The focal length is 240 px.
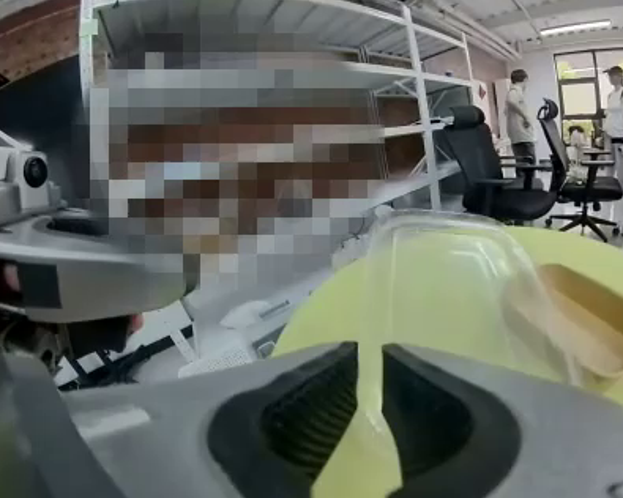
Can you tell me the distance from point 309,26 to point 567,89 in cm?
602.0

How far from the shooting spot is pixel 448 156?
8.143 feet

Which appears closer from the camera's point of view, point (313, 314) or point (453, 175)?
point (313, 314)

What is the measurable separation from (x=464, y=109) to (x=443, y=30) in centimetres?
255.9

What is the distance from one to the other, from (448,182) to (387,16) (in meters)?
2.008

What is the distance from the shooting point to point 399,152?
2284 mm

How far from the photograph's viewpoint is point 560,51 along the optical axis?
91.90 inches

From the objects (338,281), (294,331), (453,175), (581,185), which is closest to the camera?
(294,331)

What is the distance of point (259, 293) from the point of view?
1649 millimetres

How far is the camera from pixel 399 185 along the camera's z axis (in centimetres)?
171.1

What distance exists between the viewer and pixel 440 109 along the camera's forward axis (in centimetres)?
225.1

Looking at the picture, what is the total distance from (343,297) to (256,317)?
97.8cm

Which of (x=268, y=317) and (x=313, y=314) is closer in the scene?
(x=313, y=314)

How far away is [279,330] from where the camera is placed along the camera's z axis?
4.146 feet

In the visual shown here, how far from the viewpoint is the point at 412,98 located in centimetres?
222.9

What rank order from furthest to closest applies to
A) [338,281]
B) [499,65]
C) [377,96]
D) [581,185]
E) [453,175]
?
[499,65] > [453,175] > [377,96] > [581,185] > [338,281]

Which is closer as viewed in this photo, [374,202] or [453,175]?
[374,202]

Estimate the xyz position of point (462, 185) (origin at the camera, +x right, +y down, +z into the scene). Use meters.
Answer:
(1.808, -0.766, 2.443)

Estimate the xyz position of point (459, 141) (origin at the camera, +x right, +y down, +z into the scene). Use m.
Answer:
(1.019, -0.763, 1.364)

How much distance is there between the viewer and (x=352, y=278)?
0.447 meters

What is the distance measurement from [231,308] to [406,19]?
2.433 m

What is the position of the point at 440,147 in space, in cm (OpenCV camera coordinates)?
(155.0, -125.3, 248.1)

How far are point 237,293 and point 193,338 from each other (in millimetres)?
490
